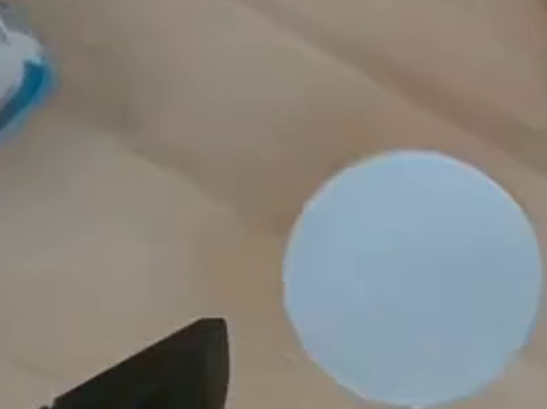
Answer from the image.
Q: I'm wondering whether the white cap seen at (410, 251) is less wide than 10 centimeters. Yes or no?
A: Yes.
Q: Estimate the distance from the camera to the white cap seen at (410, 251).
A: 11.1 centimeters.
